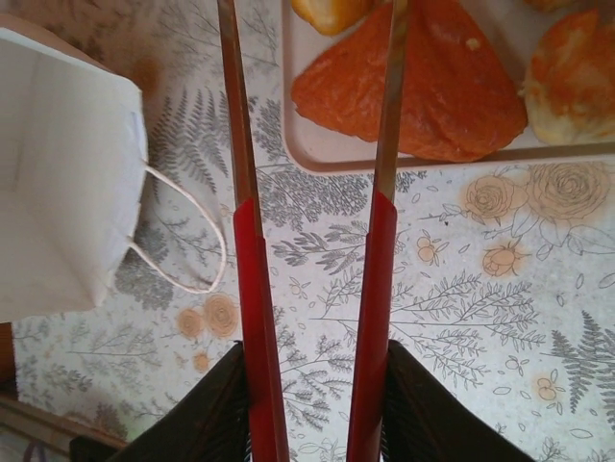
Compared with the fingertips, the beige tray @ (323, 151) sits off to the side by 0.8 centimetres right.
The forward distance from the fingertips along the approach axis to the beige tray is 20.2 centimetres.
